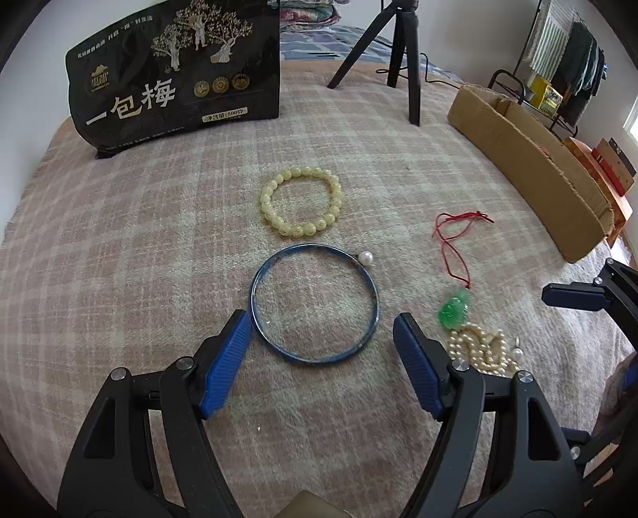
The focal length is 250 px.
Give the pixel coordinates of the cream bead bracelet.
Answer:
(302, 201)

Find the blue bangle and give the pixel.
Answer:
(315,303)

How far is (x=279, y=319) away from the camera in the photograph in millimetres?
123

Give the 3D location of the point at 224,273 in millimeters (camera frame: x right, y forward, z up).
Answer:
(-54, 133, -13)

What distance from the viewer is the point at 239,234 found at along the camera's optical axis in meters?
0.148

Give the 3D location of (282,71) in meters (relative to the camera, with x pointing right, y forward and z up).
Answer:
(-0.059, 0.315, 0.289)

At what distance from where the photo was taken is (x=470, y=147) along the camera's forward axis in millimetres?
244

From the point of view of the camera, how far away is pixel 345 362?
114 millimetres

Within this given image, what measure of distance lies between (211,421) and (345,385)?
0.233 feet

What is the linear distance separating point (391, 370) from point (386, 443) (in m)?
0.041

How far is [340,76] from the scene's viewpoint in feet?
0.934

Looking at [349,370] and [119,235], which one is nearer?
[349,370]

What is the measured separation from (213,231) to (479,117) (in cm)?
30.9

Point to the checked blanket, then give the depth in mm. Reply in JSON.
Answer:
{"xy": [140, 239], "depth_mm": 138}

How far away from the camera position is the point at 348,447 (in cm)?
9.1

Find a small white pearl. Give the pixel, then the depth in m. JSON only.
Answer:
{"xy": [366, 257], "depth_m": 0.141}

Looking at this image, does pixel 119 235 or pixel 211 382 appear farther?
pixel 119 235

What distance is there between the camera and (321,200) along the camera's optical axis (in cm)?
16.8

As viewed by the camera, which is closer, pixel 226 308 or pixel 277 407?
pixel 277 407

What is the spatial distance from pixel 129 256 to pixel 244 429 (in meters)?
0.130

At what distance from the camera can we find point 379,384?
0.357 ft
